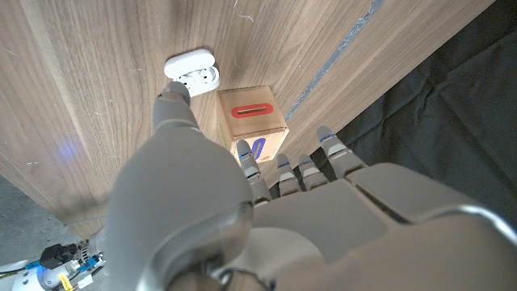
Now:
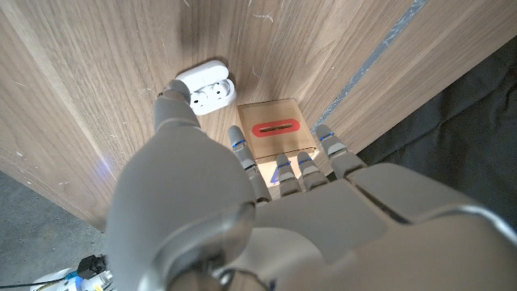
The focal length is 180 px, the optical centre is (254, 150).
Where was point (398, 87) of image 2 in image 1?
[351, 88]
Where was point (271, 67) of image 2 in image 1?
[250, 60]
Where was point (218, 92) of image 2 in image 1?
[205, 77]
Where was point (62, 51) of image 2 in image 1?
[62, 25]
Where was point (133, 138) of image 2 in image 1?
[117, 117]
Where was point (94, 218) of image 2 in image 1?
[60, 207]
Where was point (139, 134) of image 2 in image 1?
[123, 113]
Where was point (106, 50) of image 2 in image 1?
[104, 29]
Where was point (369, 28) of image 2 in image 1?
[327, 36]
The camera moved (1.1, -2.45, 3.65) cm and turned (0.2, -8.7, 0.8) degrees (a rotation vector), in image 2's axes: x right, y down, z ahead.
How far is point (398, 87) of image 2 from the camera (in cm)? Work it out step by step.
In image 1: (351, 88)
Lens distortion: small, but non-square pixels can throw off triangulation
Estimated depth ≈ 31.5 cm
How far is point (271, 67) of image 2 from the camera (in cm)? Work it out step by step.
In image 1: (250, 60)
Lens distortion: small, but non-square pixels can throw off triangulation
Estimated depth ≈ 21.2 cm
